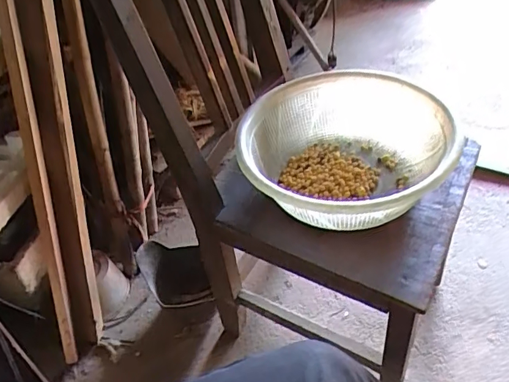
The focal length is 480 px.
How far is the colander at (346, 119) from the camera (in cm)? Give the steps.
Opposite edges: (234, 141), (465, 141)
Actual span: about 30.1 cm
Apparent span = 465 - 234 = 231 px
Depth = focal length * actual span / apparent span = 480 * 30.1 / 231 = 62.5 cm
